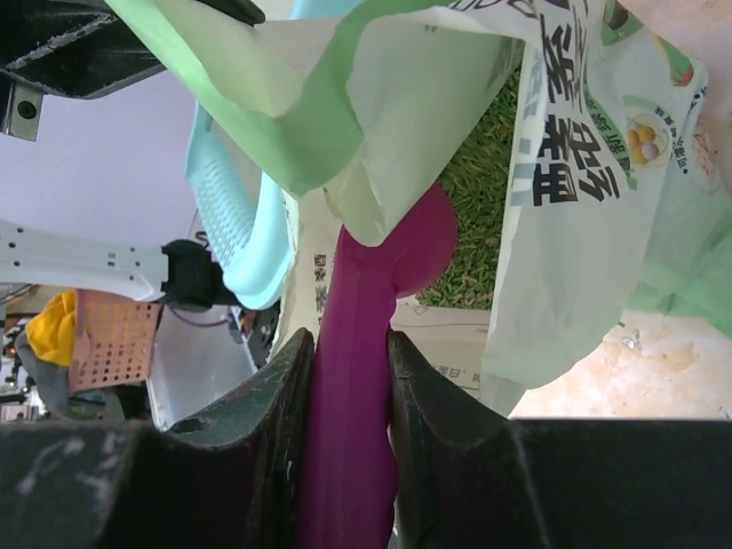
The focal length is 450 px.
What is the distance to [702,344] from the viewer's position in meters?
0.25

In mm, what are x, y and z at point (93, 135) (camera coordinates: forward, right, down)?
(720, -443, -232)

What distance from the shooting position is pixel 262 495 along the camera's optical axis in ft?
0.20

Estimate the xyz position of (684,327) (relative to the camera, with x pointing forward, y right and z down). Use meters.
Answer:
(0.253, 0.182, 0.028)

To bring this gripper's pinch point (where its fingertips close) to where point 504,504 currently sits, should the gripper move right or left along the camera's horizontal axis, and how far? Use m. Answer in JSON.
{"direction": "right", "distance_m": 0.017}

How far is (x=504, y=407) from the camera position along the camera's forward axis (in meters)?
0.15

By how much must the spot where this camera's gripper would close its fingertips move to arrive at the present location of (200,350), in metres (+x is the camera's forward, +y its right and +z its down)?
(0.681, -0.303, 0.114)

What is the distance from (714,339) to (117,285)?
55.2 centimetres

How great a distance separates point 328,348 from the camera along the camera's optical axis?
0.386 ft

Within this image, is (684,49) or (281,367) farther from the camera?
(684,49)

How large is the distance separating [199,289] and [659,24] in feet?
1.77

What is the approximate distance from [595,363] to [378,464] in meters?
0.24

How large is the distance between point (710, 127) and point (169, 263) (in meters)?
0.55

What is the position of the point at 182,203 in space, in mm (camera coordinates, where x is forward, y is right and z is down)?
(878, -360, -148)

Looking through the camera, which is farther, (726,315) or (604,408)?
(604,408)

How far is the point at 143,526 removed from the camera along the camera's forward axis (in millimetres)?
34

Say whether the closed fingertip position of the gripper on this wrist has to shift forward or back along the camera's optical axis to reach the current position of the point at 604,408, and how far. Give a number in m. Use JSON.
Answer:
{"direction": "forward", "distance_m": 0.134}

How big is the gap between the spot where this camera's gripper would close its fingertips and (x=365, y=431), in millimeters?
48

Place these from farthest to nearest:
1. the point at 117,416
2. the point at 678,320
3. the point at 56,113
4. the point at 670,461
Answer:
the point at 117,416
the point at 56,113
the point at 678,320
the point at 670,461

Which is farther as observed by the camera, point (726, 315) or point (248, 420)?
point (726, 315)

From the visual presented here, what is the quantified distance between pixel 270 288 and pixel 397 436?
1.145ft

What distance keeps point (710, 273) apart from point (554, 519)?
0.25m

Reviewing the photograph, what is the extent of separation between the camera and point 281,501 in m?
0.08

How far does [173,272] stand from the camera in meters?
0.57

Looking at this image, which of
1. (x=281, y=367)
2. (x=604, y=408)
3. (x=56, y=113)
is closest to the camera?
(x=281, y=367)

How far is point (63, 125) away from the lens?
69.0 centimetres

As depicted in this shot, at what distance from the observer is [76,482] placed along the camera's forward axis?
3.1 cm
